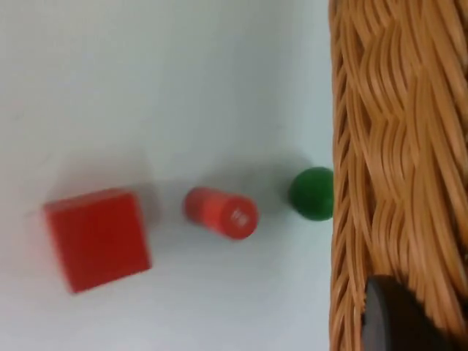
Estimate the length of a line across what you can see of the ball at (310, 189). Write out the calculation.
Real size ≈ 4.1 cm
Edge pixels: (310, 168), (310, 219)
Size in the image = 219 - 168 = 51 px
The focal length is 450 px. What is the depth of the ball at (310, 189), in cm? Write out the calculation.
Distance = focal length · real size / size in the image = 450 · 4.1 / 51 = 36.2 cm
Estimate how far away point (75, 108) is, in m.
0.304
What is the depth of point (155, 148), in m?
0.329
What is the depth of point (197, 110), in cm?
34.4
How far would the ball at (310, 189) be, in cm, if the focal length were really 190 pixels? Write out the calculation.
Distance = focal length · real size / size in the image = 190 · 4.1 / 51 = 15.3 cm
